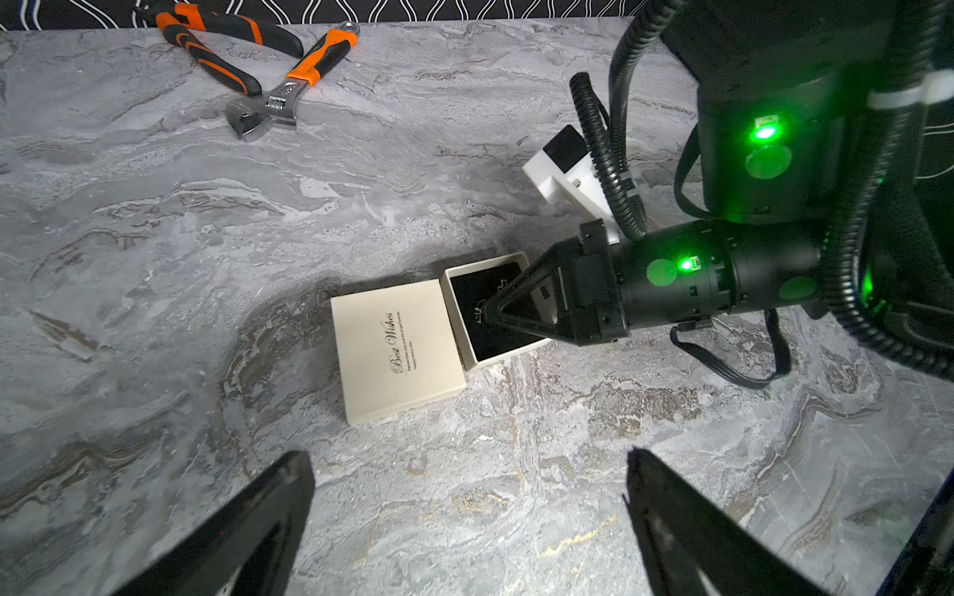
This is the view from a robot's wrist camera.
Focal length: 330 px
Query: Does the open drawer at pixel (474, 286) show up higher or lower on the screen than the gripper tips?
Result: Higher
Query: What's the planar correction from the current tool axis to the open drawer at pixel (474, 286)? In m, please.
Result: Right 0.003 metres, down 0.041 metres
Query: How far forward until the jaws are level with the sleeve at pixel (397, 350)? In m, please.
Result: Approximately 0.121 metres
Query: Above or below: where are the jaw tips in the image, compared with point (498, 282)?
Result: Below
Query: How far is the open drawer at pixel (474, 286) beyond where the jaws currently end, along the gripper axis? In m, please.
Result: Approximately 0.186 metres
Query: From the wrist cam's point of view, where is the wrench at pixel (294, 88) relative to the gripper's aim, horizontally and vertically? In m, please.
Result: Left 0.179 metres, up 0.100 metres
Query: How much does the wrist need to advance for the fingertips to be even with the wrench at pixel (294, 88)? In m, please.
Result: Approximately 0.325 metres
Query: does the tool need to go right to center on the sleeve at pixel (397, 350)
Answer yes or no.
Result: No
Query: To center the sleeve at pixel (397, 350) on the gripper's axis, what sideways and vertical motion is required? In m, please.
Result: Left 0.050 metres, down 0.054 metres
